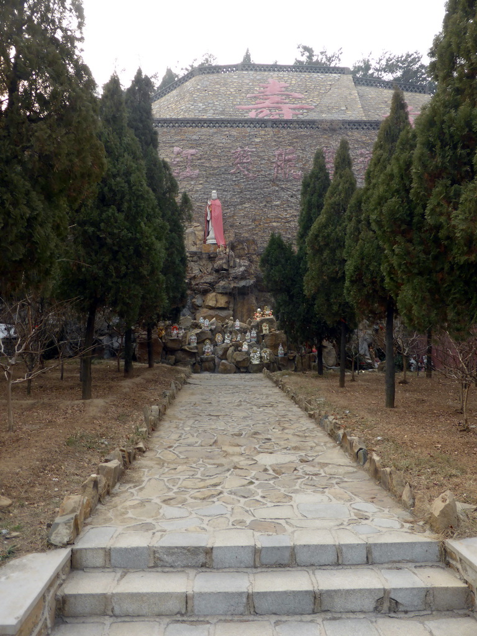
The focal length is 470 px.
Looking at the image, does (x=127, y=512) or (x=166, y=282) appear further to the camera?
(x=166, y=282)

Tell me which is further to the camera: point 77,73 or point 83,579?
point 77,73

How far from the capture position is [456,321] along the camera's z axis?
18.4 feet

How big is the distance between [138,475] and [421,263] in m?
4.08

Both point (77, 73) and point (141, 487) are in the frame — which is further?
point (77, 73)

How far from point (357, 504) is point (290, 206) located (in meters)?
23.5

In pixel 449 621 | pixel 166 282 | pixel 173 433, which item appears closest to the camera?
pixel 449 621

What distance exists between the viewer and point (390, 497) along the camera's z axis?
4246 millimetres

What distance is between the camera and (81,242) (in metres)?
8.31

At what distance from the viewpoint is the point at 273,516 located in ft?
12.6

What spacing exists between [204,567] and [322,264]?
9.13 m

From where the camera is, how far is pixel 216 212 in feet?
77.6

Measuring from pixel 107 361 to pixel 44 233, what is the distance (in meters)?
11.4

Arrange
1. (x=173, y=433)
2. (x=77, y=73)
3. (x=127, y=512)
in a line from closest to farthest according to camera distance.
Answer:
(x=127, y=512) < (x=77, y=73) < (x=173, y=433)

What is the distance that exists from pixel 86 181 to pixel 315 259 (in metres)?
7.31

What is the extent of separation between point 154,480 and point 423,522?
2532 mm

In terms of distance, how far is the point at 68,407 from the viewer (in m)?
7.43

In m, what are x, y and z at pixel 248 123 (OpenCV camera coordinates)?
(0.59, -11.27, 27.36)

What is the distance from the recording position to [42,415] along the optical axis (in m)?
6.89

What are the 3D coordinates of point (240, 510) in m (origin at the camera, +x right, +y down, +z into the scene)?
(0.01, 1.62, 3.97)

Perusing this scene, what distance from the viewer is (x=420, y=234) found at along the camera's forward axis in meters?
5.83

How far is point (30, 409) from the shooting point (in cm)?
737

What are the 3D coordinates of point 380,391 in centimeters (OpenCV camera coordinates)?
(310, 161, 1032)
